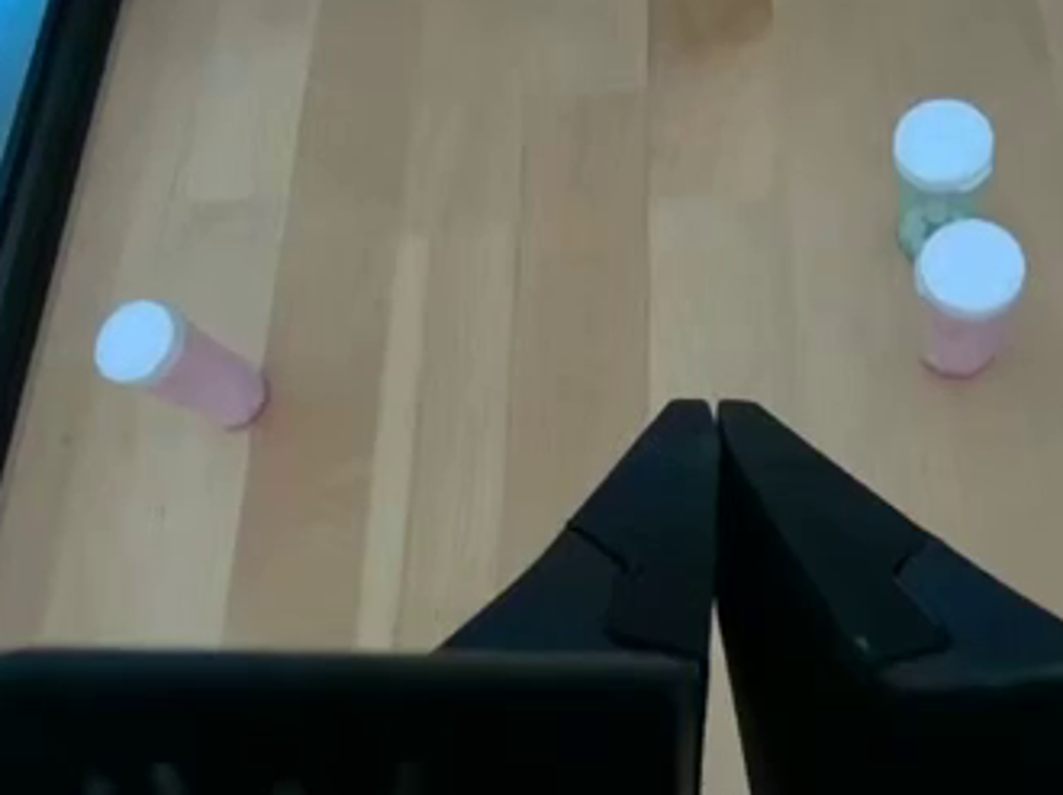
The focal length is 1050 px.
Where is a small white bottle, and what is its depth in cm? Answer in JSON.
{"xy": [942, 130], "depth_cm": 28.6}
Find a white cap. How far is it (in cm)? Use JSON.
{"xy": [971, 262], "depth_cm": 27.0}
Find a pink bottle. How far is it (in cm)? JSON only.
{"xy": [153, 355], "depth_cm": 31.2}
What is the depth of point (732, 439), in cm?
9.4
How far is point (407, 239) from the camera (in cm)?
38.4
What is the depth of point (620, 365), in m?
0.346
